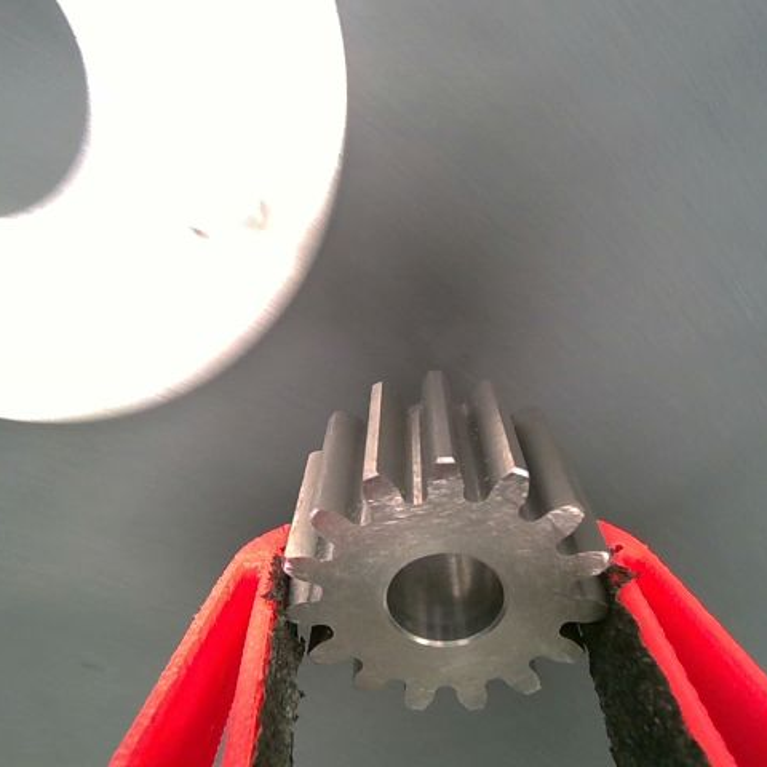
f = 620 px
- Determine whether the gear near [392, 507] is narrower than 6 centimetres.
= yes
